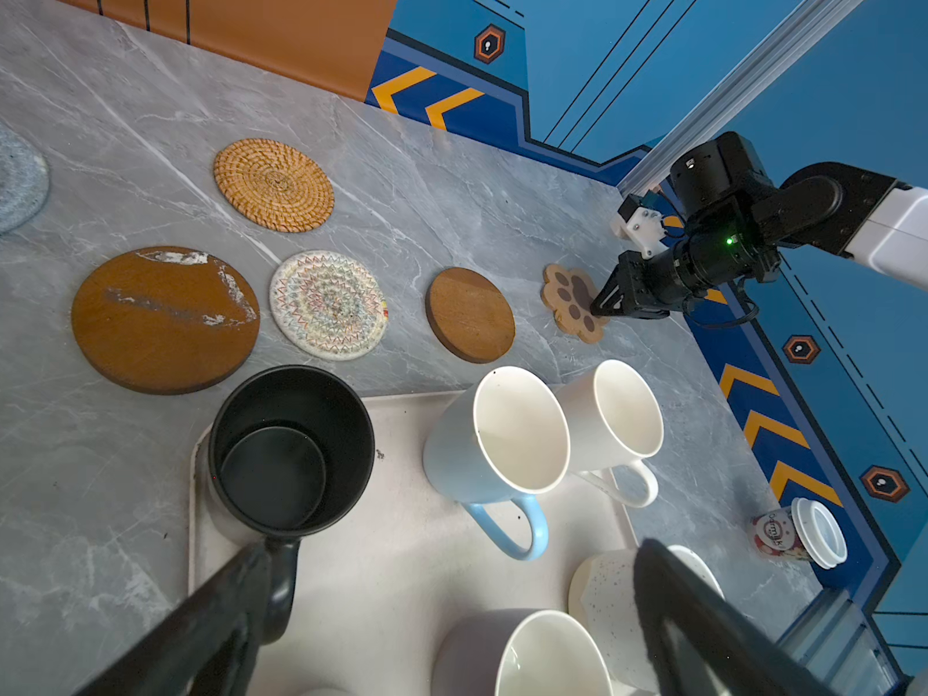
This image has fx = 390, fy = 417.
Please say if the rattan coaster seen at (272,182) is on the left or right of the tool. left
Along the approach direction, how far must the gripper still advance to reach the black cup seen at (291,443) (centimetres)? 16.2 centimetres
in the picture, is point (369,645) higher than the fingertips no
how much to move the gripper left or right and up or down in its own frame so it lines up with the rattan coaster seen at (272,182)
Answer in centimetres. 17.1 centimetres to the left and 4.7 centimetres up
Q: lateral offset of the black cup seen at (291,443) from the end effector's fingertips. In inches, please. 4.5 inches to the left
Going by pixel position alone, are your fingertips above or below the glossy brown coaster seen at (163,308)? below
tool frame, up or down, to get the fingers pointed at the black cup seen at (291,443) down
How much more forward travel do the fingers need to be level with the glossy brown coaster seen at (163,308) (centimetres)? 20.0 centimetres
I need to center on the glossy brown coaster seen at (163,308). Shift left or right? left
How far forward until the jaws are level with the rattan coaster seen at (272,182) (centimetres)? 34.5 centimetres
